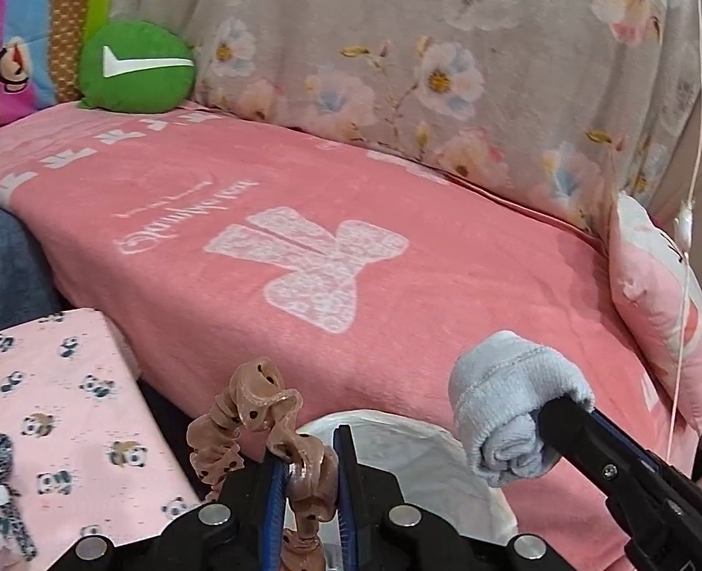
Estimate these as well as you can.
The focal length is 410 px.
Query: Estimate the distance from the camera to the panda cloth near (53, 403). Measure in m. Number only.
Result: 0.300
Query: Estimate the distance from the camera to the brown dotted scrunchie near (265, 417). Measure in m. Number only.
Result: 0.102
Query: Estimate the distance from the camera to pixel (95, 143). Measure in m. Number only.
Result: 0.698
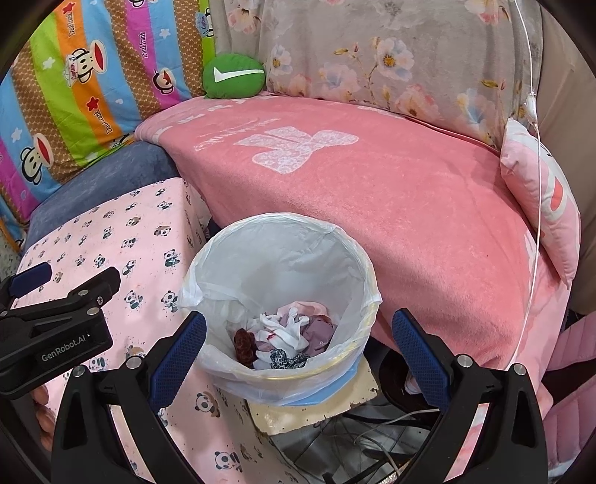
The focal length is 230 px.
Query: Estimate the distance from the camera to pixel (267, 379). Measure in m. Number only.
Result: 0.190
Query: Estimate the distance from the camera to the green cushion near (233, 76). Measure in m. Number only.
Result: 0.906
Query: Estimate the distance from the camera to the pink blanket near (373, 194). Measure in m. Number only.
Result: 0.352
